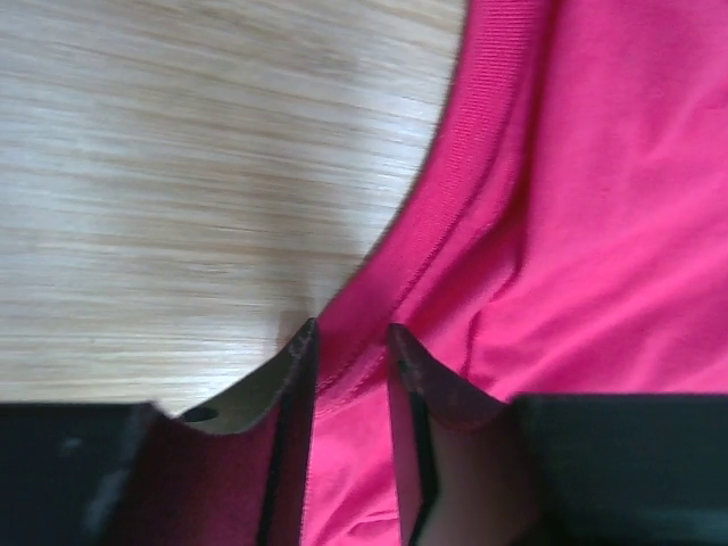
1. Given the gripper's current pointing direction, how far ahead of the fingertips is the cloth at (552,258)?
Around 1.6 cm to go.
2. Where's the cloth relative to the claw, left or right?
That's right.
